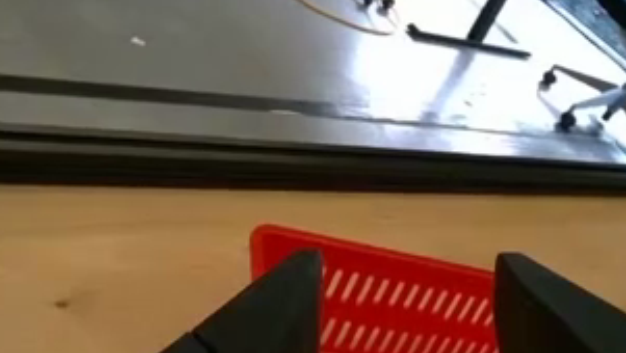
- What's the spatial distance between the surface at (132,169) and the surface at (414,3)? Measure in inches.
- about 124.2 in
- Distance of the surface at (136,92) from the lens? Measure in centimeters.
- about 188.7 cm
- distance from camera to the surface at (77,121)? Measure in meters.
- about 1.707 m
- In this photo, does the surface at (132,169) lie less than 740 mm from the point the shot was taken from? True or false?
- true
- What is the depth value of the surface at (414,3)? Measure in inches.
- about 130.3 in
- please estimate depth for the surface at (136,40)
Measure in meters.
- about 2.095 m
